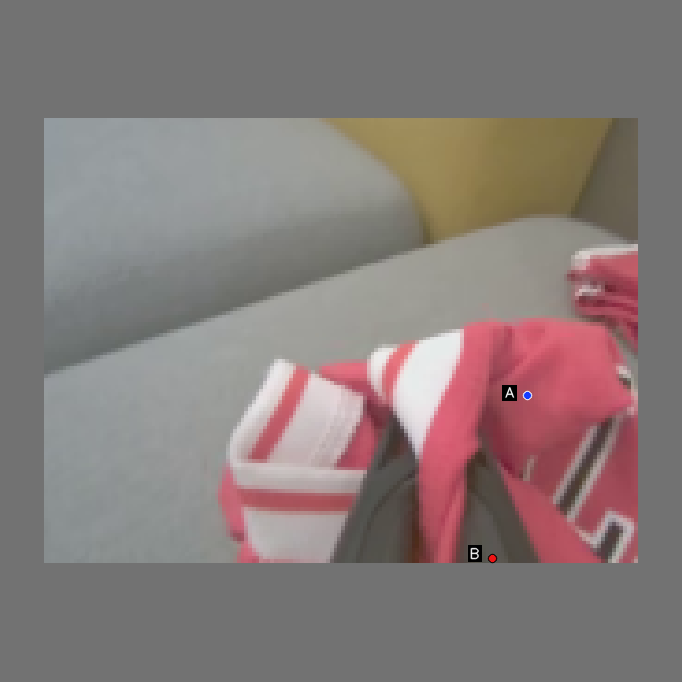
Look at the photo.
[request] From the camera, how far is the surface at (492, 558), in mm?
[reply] From where the picture was taken, the surface at (492, 558) is about 58 mm away.
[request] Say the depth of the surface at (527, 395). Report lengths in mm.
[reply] The depth of the surface at (527, 395) is 93 mm.
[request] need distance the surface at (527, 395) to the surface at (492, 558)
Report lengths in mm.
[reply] The real-world distance between the surface at (527, 395) and the surface at (492, 558) is approximately 44 mm.
